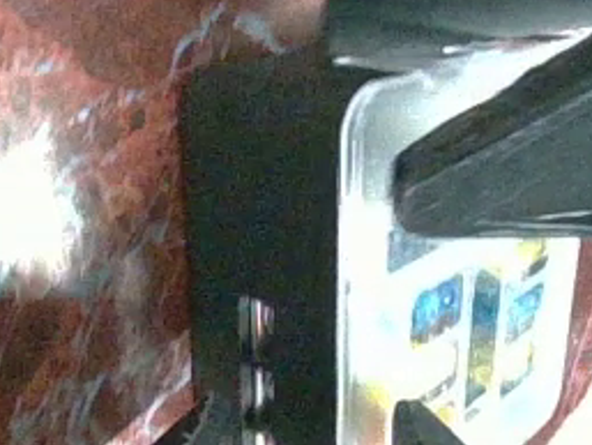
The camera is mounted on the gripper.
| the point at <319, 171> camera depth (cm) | 13 |
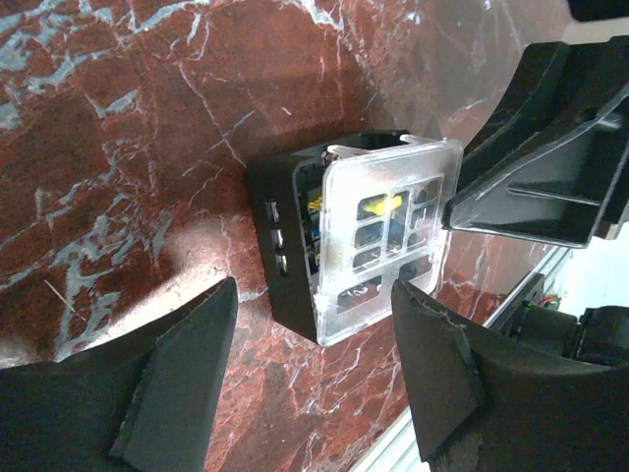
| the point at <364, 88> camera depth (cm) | 22 |
